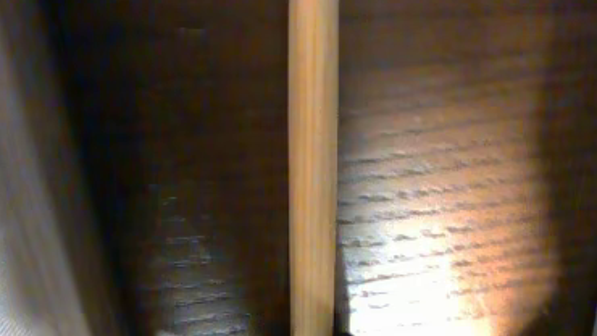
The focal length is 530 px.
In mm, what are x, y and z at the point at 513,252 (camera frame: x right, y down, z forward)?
(39, 15, 93)

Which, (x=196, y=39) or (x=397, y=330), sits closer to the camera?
(x=196, y=39)

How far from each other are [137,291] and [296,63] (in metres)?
0.044

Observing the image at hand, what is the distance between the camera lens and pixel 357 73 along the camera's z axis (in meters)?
0.077

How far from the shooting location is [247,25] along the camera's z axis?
2.85 inches

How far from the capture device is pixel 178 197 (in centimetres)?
8.0

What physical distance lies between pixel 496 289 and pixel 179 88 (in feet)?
0.218

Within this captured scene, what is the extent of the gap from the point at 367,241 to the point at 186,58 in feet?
0.134

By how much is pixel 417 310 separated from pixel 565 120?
42 mm

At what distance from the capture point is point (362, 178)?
8.3cm

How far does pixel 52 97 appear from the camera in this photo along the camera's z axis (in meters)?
0.071

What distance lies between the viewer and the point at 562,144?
0.086 meters

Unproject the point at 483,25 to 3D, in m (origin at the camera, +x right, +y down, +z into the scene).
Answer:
(0.027, -0.021, 0.077)

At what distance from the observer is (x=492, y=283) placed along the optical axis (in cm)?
9.5

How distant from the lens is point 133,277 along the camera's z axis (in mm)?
83

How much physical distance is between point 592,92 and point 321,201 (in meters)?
0.047

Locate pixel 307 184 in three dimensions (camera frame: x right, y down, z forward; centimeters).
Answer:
(0.1, 0.3, 8.0)

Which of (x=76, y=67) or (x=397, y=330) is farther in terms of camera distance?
(x=397, y=330)

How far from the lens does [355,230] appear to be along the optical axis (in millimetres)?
86
